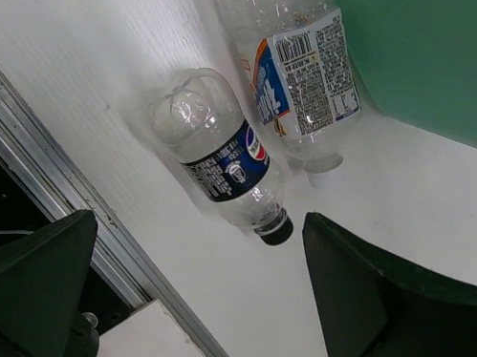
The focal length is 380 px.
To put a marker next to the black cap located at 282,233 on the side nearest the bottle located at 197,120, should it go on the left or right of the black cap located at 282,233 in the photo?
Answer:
Left
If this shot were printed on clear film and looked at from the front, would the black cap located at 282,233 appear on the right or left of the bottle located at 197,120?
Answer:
Right
